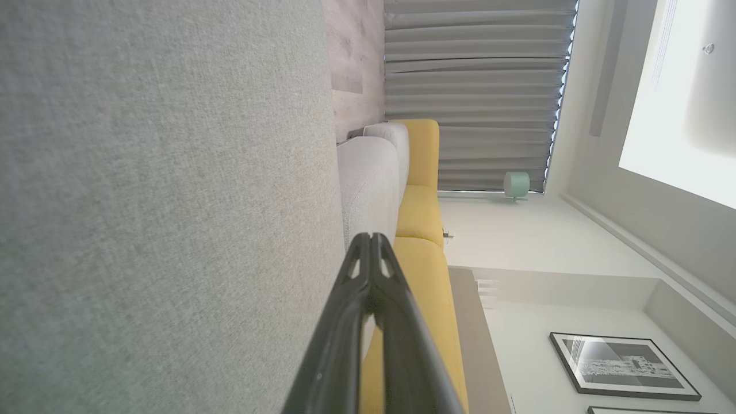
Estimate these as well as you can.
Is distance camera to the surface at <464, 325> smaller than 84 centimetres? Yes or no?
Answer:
No
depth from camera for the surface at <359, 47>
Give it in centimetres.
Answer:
198.4 centimetres
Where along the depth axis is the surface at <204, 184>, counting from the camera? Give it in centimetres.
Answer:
14.1 centimetres
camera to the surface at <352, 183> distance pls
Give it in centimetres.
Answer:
72.7 centimetres
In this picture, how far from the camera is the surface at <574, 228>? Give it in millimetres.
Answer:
2587 millimetres
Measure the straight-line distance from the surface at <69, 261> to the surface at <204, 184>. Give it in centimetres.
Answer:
6.4 centimetres
